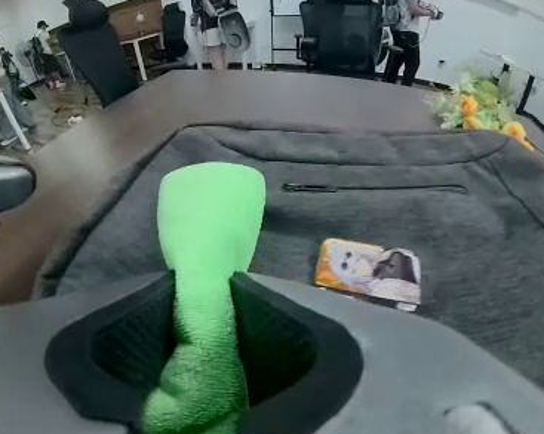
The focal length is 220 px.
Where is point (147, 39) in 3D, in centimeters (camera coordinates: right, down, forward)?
(-190.7, -288.8, 251.7)

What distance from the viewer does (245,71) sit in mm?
571

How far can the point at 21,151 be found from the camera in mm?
1443

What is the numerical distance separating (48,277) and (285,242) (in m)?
0.173

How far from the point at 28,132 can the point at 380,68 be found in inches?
197.22

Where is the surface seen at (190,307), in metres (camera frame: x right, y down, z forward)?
(-0.034, 0.042, 0.096)

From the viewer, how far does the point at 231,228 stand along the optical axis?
4.39 inches

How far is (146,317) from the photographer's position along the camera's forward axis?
78 mm

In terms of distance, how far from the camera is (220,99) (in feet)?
1.401

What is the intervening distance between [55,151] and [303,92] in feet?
1.764

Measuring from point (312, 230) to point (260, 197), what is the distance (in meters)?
0.067

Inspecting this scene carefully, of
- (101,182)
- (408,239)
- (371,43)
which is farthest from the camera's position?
(371,43)

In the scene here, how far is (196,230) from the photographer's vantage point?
10.4 centimetres

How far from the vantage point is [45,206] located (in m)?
0.201

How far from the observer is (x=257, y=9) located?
2.280 metres

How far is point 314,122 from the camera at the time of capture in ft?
1.218

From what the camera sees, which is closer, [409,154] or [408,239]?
[408,239]

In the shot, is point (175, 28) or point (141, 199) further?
point (175, 28)

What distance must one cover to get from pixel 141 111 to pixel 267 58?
3197mm

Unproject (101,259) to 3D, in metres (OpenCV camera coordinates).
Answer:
(-0.118, 0.037, 0.133)

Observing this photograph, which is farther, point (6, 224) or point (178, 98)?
point (178, 98)

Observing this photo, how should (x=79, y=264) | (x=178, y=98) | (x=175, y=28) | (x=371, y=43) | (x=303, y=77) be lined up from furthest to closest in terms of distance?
1. (x=175, y=28)
2. (x=371, y=43)
3. (x=303, y=77)
4. (x=178, y=98)
5. (x=79, y=264)

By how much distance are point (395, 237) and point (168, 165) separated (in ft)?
0.680
